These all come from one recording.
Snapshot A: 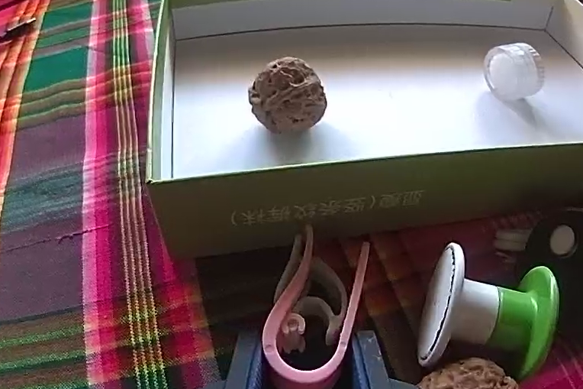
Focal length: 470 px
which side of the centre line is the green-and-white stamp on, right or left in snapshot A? right
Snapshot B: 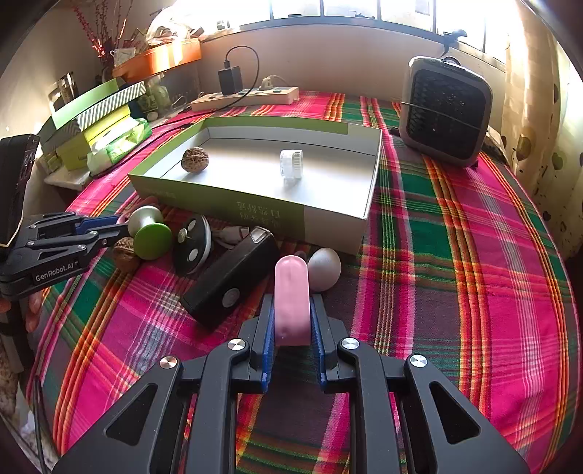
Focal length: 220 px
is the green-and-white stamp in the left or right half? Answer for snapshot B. left
